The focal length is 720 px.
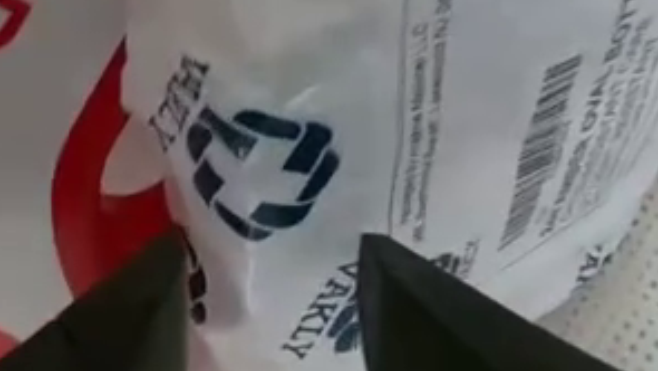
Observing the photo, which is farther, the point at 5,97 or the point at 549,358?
the point at 5,97

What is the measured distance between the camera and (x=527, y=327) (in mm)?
81

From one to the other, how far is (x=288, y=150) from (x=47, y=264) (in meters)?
0.051

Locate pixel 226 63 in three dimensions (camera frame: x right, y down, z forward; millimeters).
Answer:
(-13, -15, 87)

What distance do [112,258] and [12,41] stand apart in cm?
4.2

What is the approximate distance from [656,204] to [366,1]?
0.419ft

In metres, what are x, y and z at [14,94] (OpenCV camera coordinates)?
(-0.048, -0.014, 0.103)

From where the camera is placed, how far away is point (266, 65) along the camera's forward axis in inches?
3.42

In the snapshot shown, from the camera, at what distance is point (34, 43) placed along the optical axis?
10.2 centimetres

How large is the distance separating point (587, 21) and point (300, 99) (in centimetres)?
5.5

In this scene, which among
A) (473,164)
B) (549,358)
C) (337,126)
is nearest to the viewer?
(549,358)

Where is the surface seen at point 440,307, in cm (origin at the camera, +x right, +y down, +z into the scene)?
(1.2, 1.3, 8.4)

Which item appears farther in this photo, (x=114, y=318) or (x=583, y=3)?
(x=583, y=3)

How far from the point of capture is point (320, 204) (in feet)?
0.344

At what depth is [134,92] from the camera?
10.8 cm

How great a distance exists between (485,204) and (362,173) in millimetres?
34

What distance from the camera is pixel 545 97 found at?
0.411 feet

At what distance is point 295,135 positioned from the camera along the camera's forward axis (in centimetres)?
9.5

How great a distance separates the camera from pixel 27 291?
0.117m

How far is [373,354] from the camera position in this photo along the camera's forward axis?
0.334 ft

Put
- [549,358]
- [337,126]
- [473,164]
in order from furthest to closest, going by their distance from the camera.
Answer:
[473,164] → [337,126] → [549,358]

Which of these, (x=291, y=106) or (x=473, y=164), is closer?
(x=291, y=106)

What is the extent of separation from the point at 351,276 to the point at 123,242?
40mm
